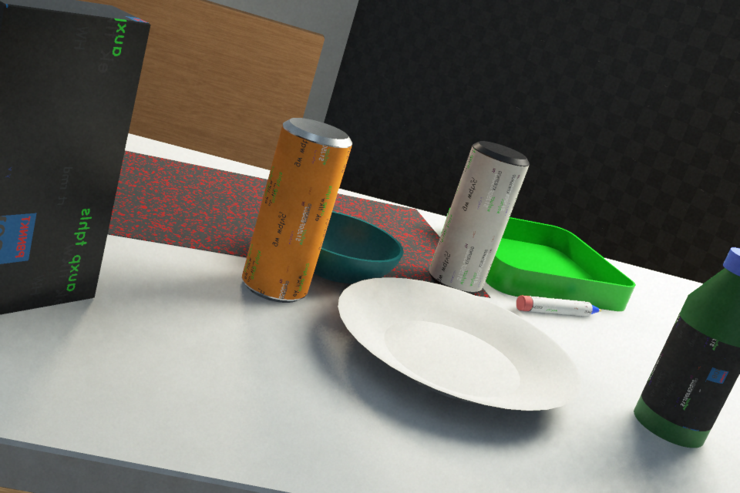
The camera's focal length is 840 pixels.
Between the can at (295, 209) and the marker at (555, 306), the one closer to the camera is the can.
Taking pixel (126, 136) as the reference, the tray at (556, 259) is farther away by 43 centimetres.
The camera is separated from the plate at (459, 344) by 66 centimetres.
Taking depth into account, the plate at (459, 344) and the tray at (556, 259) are 33 centimetres apart.
